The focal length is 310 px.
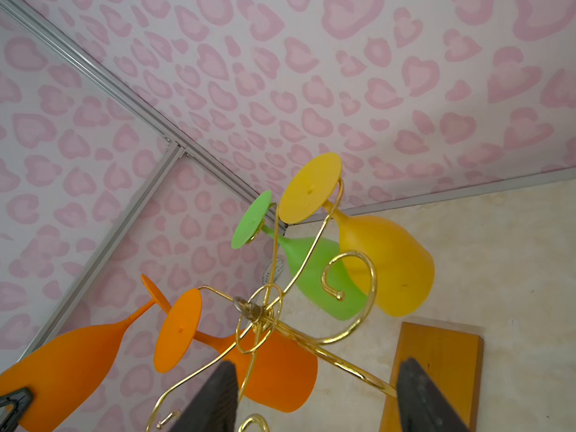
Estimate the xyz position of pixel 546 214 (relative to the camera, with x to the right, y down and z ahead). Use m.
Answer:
(0.388, -0.002, 0.428)

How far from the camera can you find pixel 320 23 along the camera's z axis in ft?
1.48

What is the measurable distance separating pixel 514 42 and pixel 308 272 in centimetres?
37.3

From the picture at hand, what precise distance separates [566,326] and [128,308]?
851 mm

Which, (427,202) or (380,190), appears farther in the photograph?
(380,190)

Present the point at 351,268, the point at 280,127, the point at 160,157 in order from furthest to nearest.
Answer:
the point at 160,157 → the point at 280,127 → the point at 351,268

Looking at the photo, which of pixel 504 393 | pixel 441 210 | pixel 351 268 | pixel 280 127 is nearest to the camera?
pixel 351 268

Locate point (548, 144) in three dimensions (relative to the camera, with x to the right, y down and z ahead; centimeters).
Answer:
(40.4, -10.4, 43.7)

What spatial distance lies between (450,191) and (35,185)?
876 mm

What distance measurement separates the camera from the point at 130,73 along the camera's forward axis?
29.54 inches

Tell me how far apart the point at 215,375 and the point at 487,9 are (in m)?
0.46

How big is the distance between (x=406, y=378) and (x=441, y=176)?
1.920 feet

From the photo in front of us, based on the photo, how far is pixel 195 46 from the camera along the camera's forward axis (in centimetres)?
59.9

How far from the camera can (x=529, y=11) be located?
324mm

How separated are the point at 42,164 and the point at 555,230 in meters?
0.97

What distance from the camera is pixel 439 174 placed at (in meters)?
0.59

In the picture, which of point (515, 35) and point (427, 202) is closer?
point (515, 35)

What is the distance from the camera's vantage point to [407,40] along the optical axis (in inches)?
16.27

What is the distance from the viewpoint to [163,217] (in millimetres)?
852

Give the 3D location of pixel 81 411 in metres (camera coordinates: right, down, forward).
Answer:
(-0.443, 0.394, 0.721)

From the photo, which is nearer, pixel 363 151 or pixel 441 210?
pixel 441 210

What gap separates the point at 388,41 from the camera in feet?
1.40

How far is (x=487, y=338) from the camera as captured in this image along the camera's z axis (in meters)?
0.41
